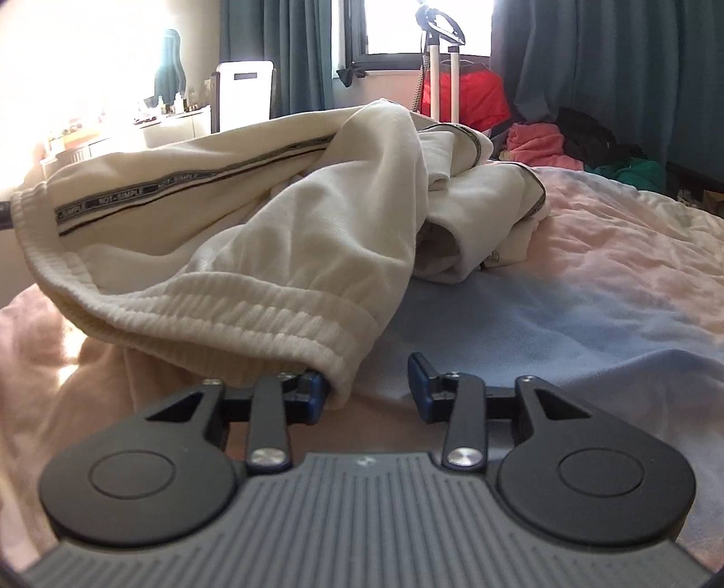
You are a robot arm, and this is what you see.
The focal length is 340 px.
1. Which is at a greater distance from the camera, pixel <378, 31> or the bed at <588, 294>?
Pixel <378, 31>
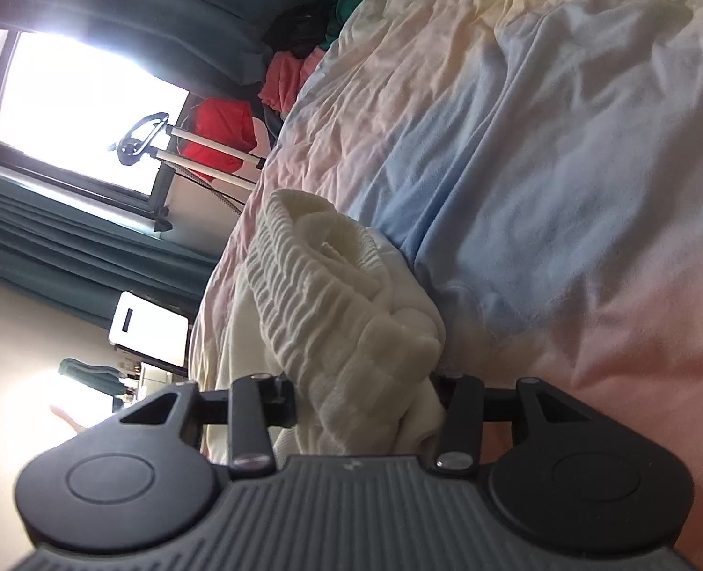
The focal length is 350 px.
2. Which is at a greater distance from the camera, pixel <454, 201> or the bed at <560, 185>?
Pixel <454, 201>
